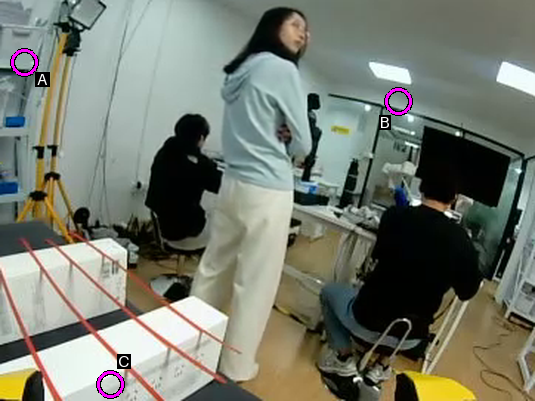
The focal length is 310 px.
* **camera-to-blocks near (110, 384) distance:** 21 centimetres
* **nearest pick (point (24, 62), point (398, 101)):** point (24, 62)
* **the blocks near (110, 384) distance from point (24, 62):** 198 centimetres
